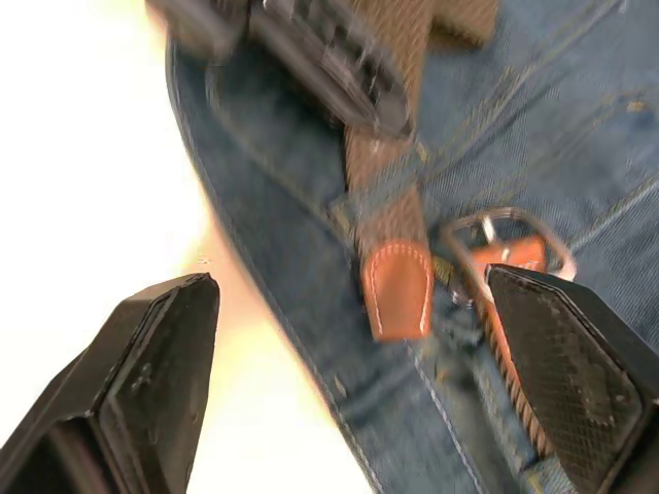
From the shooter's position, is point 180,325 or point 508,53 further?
point 508,53

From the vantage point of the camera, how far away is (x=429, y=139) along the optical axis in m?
0.159

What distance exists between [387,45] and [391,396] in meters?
0.123

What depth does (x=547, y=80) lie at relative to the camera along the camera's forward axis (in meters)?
0.171

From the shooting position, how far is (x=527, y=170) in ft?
0.534

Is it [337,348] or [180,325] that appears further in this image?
[337,348]

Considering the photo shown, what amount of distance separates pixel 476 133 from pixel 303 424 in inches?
5.12

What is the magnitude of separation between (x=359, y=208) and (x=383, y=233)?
13 millimetres

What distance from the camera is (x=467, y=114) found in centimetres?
16.4

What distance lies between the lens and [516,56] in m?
0.170

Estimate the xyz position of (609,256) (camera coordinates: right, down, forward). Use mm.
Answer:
(109, 5, 156)

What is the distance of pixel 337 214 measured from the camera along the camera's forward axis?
0.150 meters

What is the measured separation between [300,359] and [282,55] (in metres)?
0.103

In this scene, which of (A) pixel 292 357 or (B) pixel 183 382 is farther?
(A) pixel 292 357

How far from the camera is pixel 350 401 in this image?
0.466 ft

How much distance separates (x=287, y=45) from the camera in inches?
4.93

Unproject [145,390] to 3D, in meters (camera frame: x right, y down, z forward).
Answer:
(-0.028, 0.023, 0.062)

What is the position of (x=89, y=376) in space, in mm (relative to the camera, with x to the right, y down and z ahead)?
(-35, 19, 58)

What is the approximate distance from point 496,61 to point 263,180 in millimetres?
111

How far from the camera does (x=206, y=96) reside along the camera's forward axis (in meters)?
0.151

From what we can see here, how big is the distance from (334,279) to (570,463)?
0.093 metres
